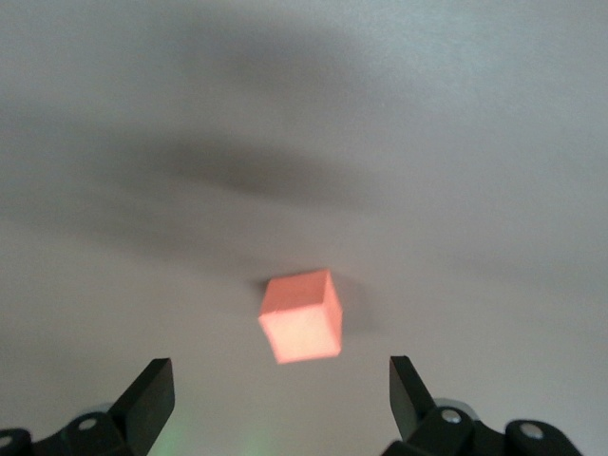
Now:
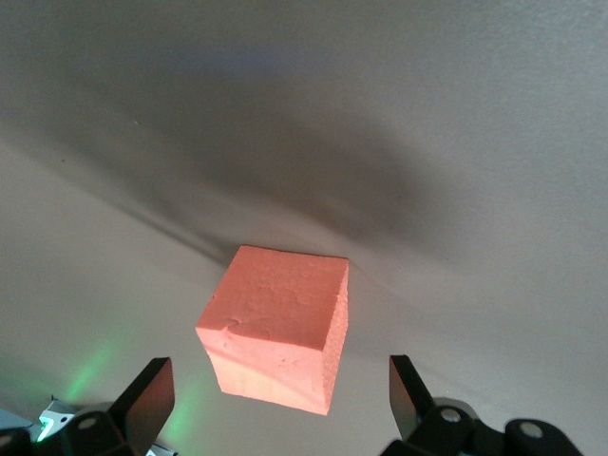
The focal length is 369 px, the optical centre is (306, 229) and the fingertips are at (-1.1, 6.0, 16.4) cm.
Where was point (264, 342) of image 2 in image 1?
[294, 312]
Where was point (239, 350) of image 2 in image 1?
[284, 322]
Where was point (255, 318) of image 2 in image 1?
[287, 303]
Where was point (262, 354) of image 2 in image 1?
[295, 321]
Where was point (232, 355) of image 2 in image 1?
[281, 328]
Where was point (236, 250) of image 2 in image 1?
[267, 283]
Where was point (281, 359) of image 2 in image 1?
[305, 318]
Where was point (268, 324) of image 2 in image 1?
[294, 302]
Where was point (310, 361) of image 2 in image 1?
[319, 315]
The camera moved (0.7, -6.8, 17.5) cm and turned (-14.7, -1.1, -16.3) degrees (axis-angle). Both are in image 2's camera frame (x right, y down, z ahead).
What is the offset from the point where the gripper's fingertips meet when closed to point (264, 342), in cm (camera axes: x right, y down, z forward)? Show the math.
Match in image 1: (294, 312)
Lens distortion: small
Corrected for the turn = (294, 312) rotated by (14.7, 1.1, 16.3) degrees = (292, 212)
Shift in y = 212 − 342 = -130 px
Pixels from centre = 212 − 229 = -17 px
Depth = (focal length × move down − pixels from centre × move ahead) ÷ shift = (369 × (-6.8) − (-17) × 17.5) ÷ (-130) = (-2509.2 − (-297.5)) ÷ (-130) = -2211.7 ÷ (-130) = 17.0 cm
Right of the camera = (x − centre x) × depth ÷ focal length = (264 − 306) × 17.0 ÷ 369 = -1.9 cm
Down from the camera = (y − centre y) × depth ÷ focal length = (342 − 229) × 17.0 ÷ 369 = 5.2 cm
From the fingertips = (right, down, depth) − fingertips = (-1.9, 5.2, 17.0) − (-1.1, 6.0, 16.4) = (-0.8, -0.8, 0.6) cm
Would the fingertips close on that exact spot? maybe
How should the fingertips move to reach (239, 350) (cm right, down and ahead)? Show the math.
Match in image 1: (284, 322)
Lens distortion: small
Corrected for the turn = (284, 322) rotated by (14.7, 1.1, 16.3) degrees = (280, 218)
Shift in y = 218 − 350 = -132 px
Pixels from centre = 218 − 229 = -11 px
Depth = (focal length × move down − pixels from centre × move ahead) ÷ shift = (369 × (-6.8) − (-11) × 17.5) ÷ (-132) = (-2509.2 − (-192.5)) ÷ (-132) = -2316.7 ÷ (-132) = 17.6 cm
Right of the camera = (x − centre x) × depth ÷ focal length = (239 − 306) × 17.6 ÷ 369 = -3.2 cm
Down from the camera = (y − centre y) × depth ÷ focal length = (350 − 229) × 17.6 ÷ 369 = 5.8 cm
From the fingertips = (right, down, depth) − fingertips = (-3.2, 5.8, 17.6) − (-1.1, 6.0, 16.4) = (-2.1, -0.2, 1.2) cm
Would the fingertips close on that exact spot? maybe
